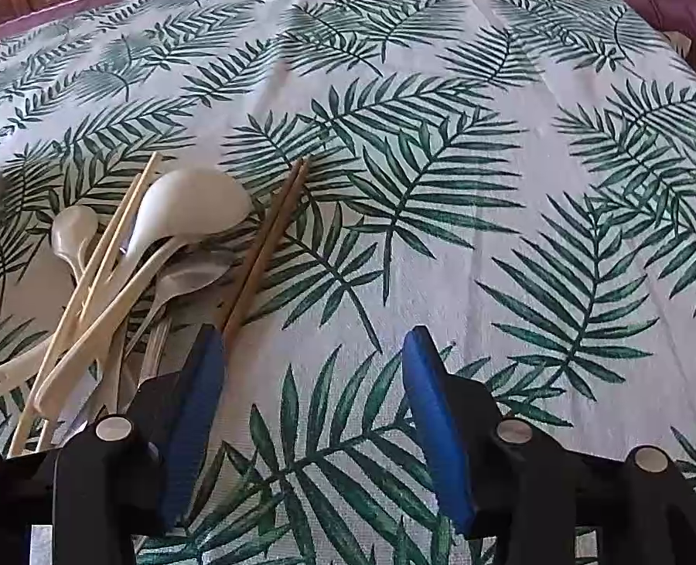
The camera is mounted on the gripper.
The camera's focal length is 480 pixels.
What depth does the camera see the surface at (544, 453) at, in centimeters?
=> 7.4
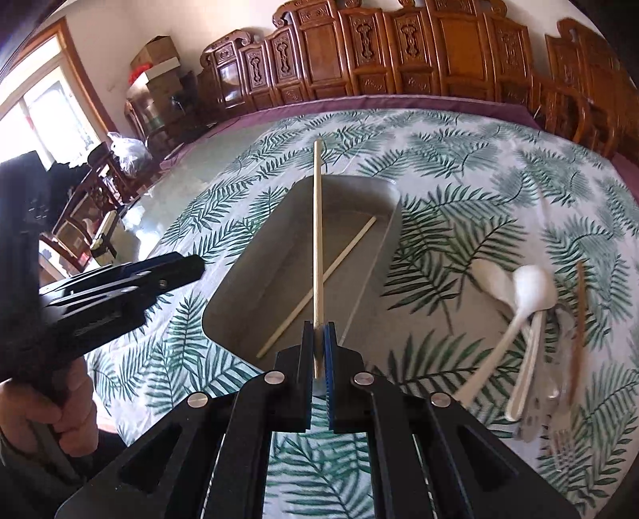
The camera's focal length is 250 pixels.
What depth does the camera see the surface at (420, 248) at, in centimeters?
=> 23.5
